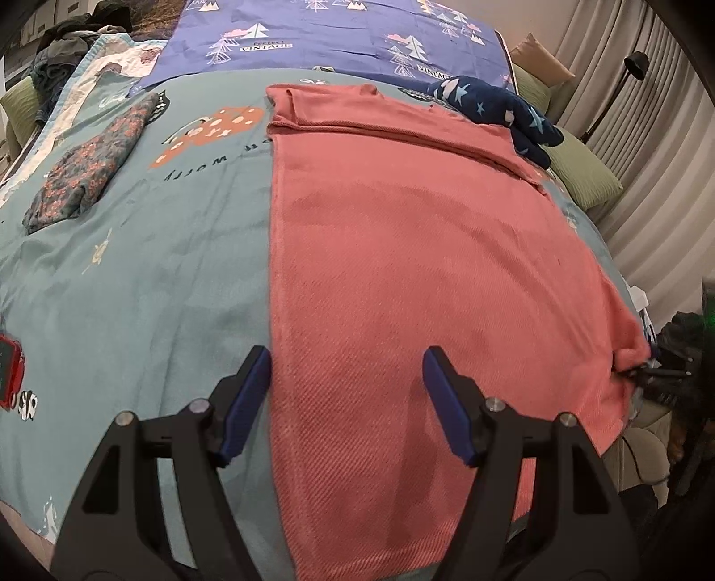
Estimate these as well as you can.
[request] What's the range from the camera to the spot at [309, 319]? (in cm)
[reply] Roughly 12.9 centimetres.
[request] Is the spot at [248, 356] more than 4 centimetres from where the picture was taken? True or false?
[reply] true
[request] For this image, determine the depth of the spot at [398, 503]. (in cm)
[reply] Roughly 9.1 centimetres.
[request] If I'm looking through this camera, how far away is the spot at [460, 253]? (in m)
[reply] Approximately 0.173 metres.
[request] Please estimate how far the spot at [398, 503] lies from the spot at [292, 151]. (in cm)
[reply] About 24.5 centimetres apart.
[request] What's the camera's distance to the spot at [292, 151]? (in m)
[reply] Close to 0.206 metres.
